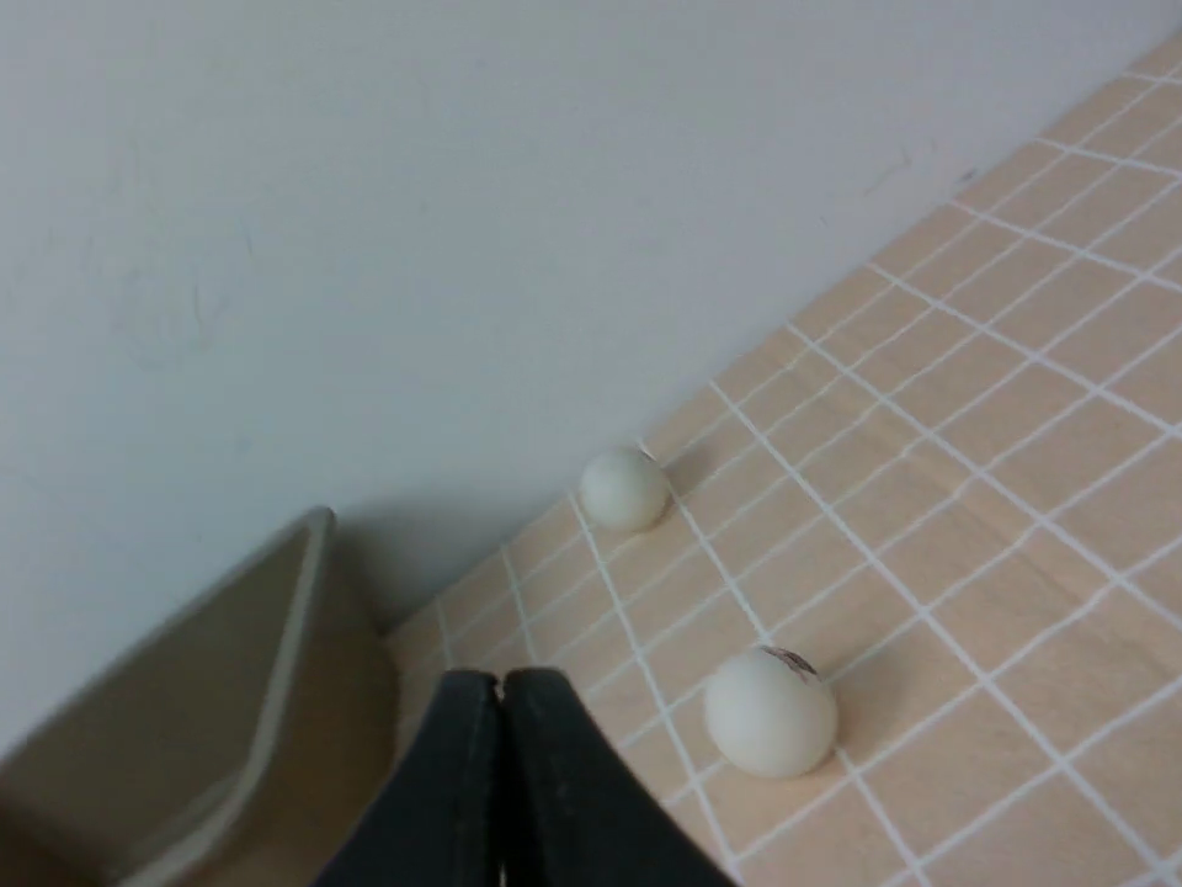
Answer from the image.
**Question:** Edge to edge, how wide is the printed ball seen at column 771, row 718? Roughly is fine. Reply in plain English.
**Answer:** The printed ball seen at column 771, row 718 measures 4 centimeters across.

